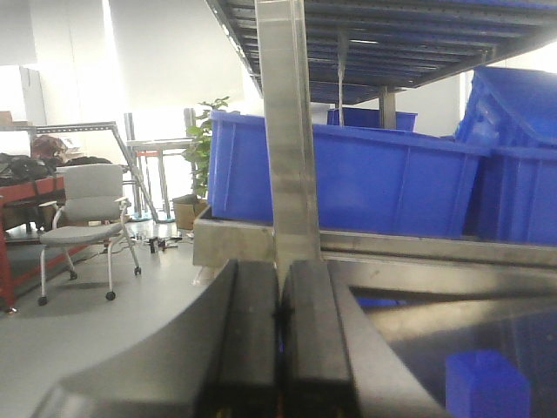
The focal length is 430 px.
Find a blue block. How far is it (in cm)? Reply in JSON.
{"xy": [486, 387], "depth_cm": 31.2}
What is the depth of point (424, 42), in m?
1.33
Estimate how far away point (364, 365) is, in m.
0.07
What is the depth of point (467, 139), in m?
0.85
